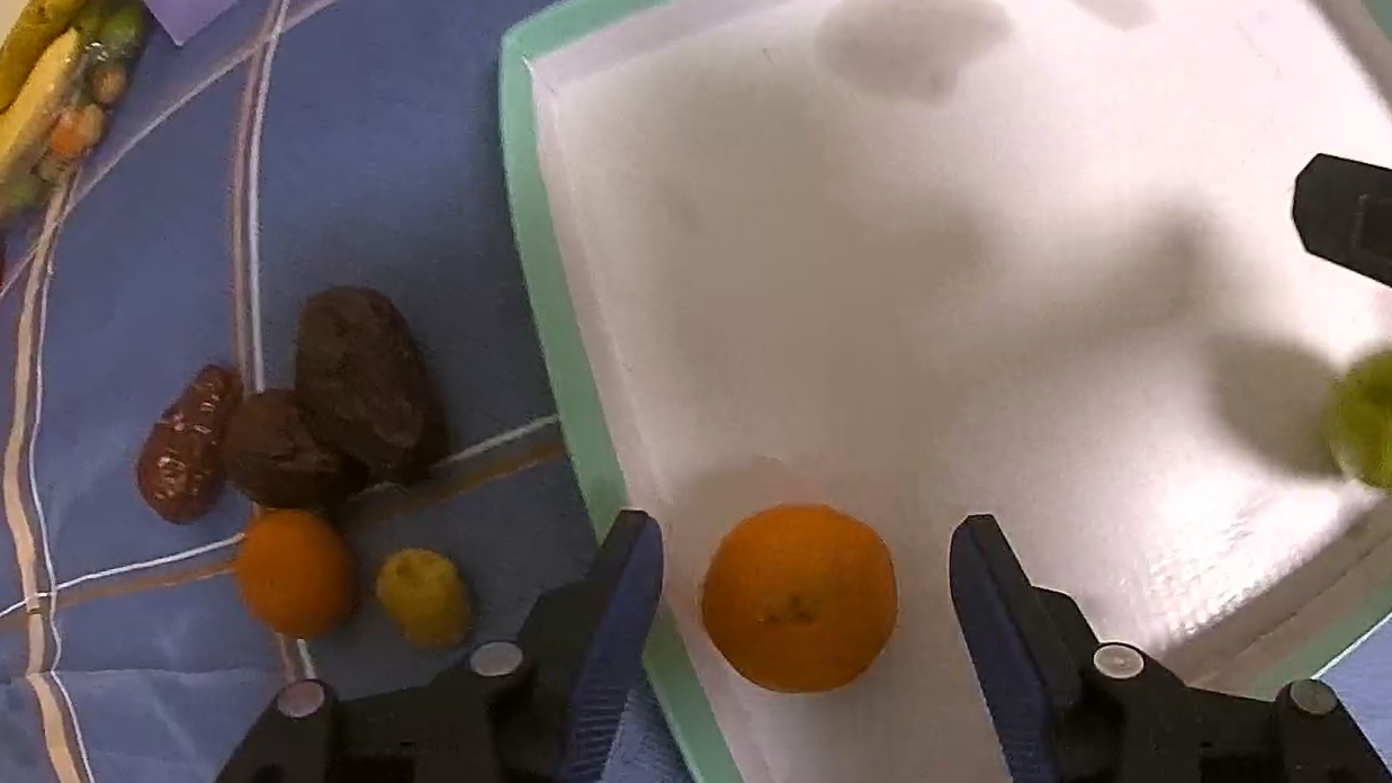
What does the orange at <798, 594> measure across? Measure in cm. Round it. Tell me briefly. Width-wise, the orange at <798, 594> comes in at 4 cm.
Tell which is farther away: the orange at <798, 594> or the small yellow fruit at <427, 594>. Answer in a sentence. Ranking the orange at <798, 594> and the small yellow fruit at <427, 594> by depth, the farther comes out as the small yellow fruit.
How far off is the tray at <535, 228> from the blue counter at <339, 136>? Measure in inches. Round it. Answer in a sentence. Measured point to point, the blue counter at <339, 136> and the tray at <535, 228> are 5 in apart.
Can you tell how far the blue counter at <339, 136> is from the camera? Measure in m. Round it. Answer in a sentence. The blue counter at <339, 136> appears at a camera distance of 0.20 m.
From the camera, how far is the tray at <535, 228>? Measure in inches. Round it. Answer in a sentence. The range from the camera to the tray at <535, 228> is 6 in.
